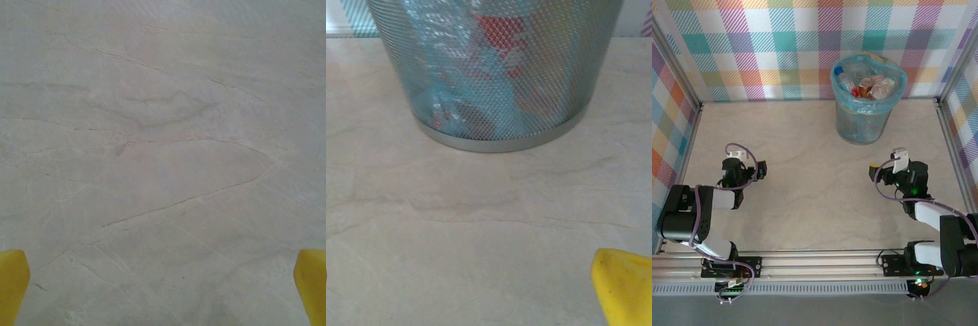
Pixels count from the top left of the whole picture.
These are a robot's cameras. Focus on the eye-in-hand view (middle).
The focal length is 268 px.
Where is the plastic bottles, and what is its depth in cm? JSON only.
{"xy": [501, 30], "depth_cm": 16.1}
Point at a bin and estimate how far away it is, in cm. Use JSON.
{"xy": [443, 61], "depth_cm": 18.3}
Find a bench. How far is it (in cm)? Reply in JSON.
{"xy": [443, 203], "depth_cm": 23.1}
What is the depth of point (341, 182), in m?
0.267
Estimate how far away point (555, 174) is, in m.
0.235
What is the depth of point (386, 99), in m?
0.359
